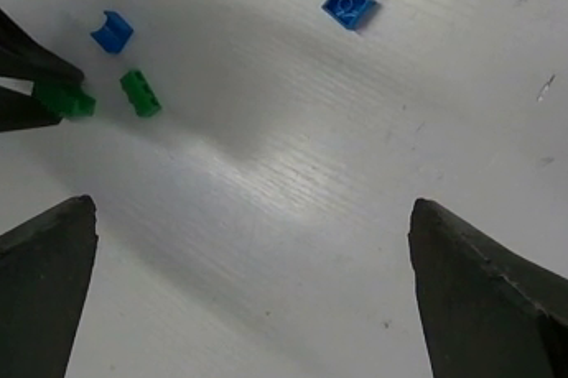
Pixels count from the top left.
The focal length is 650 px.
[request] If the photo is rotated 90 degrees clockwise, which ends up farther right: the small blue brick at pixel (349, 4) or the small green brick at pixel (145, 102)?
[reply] the small blue brick
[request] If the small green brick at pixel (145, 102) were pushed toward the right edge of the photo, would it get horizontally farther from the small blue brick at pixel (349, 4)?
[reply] no
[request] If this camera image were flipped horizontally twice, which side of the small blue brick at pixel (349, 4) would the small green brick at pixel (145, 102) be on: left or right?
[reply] left
